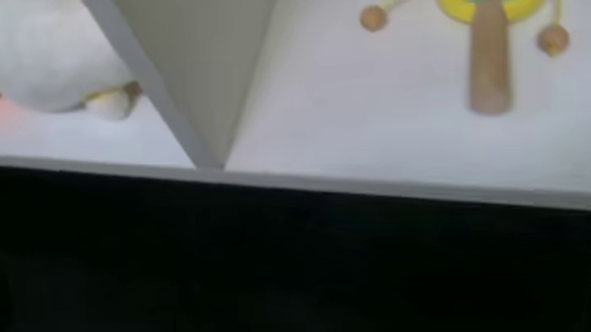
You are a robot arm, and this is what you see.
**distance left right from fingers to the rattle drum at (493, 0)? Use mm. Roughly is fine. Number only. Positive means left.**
-101

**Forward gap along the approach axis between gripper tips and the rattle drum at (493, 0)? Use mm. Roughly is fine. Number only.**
170

